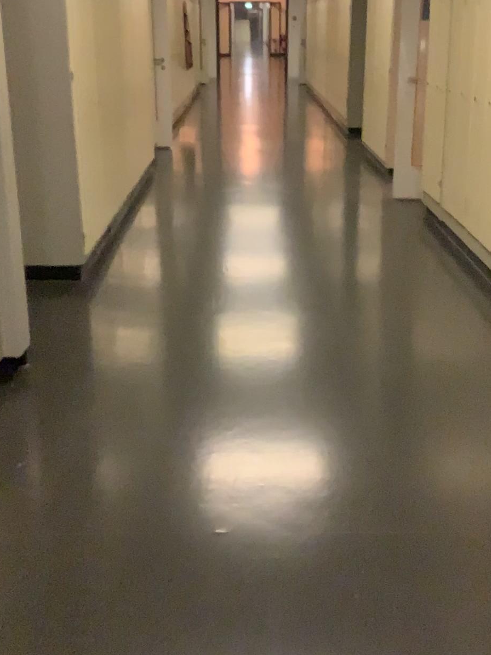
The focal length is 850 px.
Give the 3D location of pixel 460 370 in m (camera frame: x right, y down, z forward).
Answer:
(0.91, 0.18, 3.60)

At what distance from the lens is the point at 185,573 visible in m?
2.32

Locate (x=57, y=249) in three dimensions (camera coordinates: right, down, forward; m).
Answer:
(-1.04, -0.43, 4.70)

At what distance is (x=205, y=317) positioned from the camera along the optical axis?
4.20 metres

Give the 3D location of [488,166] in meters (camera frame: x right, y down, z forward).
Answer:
(1.34, -0.89, 4.64)

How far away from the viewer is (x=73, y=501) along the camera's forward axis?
2653 mm

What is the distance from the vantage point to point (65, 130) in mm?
4454

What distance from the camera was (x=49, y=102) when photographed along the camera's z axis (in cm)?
439

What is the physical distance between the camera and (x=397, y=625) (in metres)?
2.12

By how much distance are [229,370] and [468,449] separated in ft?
3.60

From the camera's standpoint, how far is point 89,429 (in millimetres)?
3108

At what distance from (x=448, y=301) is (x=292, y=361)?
3.79ft

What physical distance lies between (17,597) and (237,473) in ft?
2.75

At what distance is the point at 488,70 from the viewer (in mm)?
4560

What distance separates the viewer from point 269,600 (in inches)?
87.1

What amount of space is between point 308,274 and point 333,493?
7.71 ft
